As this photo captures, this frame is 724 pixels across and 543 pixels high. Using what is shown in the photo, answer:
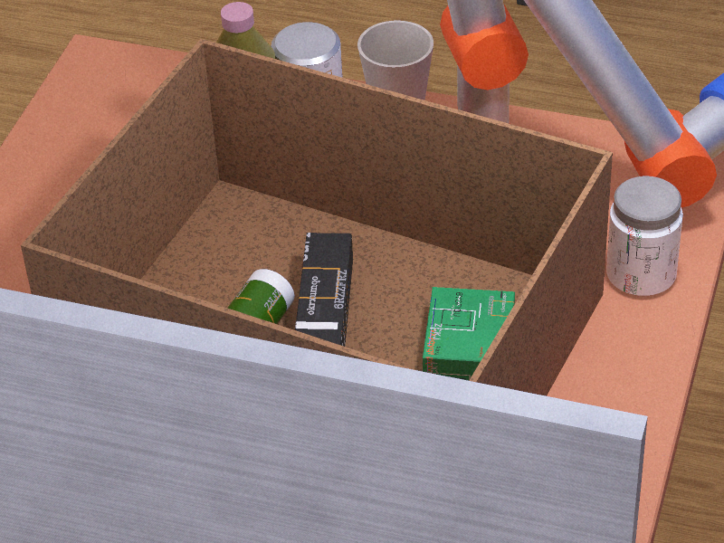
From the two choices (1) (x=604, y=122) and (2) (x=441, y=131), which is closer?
(2) (x=441, y=131)

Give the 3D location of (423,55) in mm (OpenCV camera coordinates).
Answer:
(61, -215, 1936)

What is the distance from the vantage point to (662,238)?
170.5 centimetres

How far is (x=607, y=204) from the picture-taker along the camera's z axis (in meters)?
1.681

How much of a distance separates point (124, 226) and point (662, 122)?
49.1 cm

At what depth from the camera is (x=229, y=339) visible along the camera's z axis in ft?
4.135

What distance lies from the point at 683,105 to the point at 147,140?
4.896ft

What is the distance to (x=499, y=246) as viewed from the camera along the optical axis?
1775mm

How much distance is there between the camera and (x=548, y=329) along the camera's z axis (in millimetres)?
1619

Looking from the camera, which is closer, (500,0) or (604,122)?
(500,0)

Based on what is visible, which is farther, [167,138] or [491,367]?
[167,138]

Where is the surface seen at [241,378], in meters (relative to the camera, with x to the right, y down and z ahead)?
(-0.078, 0.069, 1.261)

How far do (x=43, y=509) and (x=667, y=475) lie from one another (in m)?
0.520

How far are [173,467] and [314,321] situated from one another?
0.373 metres

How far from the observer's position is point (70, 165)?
1.921 metres

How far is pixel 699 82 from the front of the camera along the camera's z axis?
308.1 cm

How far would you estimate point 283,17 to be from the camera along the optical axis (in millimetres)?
3246
